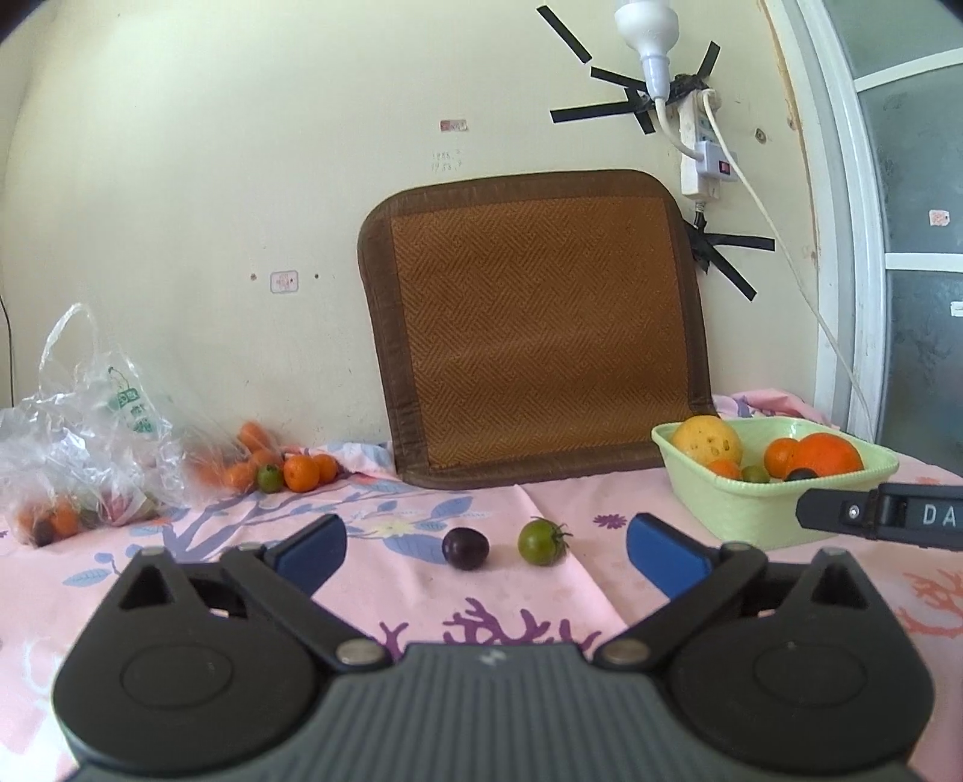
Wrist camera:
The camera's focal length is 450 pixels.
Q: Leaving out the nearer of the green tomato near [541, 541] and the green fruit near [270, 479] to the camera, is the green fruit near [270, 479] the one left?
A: yes
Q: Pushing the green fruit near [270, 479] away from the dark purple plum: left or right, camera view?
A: left
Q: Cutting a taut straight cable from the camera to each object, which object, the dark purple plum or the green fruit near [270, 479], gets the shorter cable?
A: the dark purple plum
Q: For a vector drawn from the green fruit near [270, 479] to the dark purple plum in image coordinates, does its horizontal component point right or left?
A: right
